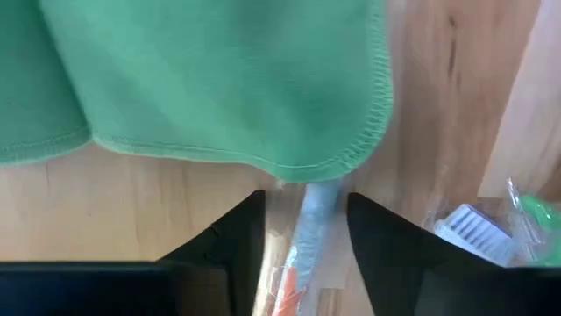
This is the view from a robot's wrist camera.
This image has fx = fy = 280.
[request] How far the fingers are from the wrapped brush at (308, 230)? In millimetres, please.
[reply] 8
